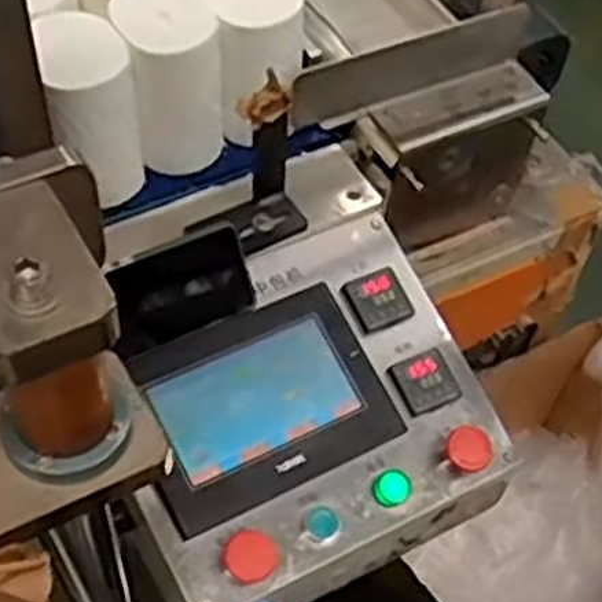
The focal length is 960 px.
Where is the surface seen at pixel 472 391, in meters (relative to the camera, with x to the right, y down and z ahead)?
(0.147, 0.078, 0.818)

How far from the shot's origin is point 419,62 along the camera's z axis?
943 millimetres

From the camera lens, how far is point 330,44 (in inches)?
39.27

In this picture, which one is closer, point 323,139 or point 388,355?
point 388,355

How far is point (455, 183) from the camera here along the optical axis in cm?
100.0

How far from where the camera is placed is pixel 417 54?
939 millimetres

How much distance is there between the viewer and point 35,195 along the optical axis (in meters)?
0.363

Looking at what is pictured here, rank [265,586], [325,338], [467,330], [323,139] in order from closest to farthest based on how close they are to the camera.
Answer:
[265,586] → [325,338] → [323,139] → [467,330]

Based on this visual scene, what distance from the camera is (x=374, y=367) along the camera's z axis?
81.4 cm

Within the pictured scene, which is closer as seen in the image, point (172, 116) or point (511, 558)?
point (172, 116)

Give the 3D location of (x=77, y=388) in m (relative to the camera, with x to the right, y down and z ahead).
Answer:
(-0.085, 0.034, 0.365)

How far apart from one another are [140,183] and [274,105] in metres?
0.153

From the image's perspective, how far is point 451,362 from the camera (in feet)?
2.703

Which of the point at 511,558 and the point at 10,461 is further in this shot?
the point at 511,558

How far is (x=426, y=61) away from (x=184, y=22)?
0.251 metres

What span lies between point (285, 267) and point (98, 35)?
234 mm

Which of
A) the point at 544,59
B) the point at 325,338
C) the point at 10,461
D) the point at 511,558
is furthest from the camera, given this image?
the point at 511,558

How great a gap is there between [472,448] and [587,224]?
0.451 meters

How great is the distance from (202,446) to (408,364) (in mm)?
193

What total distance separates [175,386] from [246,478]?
0.095m

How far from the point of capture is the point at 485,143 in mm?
965

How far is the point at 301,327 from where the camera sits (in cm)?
80.4

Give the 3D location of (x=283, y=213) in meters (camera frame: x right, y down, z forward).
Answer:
(-0.015, -0.074, 0.852)
